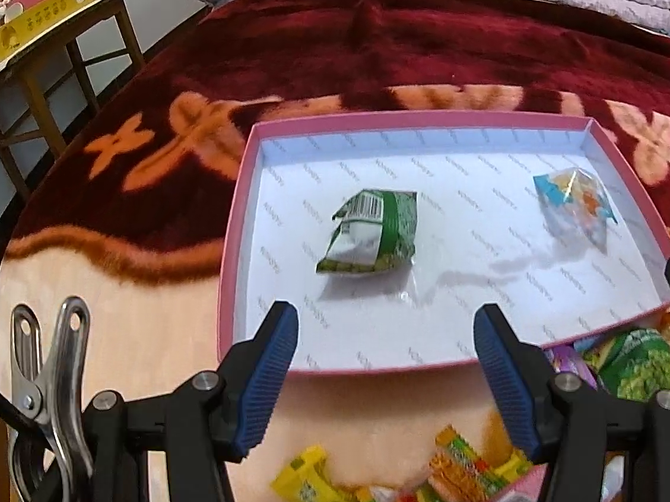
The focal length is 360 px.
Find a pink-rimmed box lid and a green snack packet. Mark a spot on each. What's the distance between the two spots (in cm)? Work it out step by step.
Pink-rimmed box lid: pixel (232, 226), depth ≈ 19.2 cm
Green snack packet: pixel (372, 241), depth ≈ 18.7 cm
Difference in the image plane ≈ 7.9 cm
Depth difference = 19.2 − 18.7 = 0.5 cm
Straight-line distance = √(difference in the image plane² + depth difference²) = √(7.9² + 0.5²) = 7.9 cm
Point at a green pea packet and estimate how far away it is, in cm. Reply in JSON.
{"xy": [639, 365], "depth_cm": 13.6}
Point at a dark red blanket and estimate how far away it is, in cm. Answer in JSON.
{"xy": [458, 60], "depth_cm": 41.2}
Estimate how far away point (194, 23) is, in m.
2.074
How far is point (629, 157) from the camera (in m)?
0.293
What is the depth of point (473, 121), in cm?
26.7
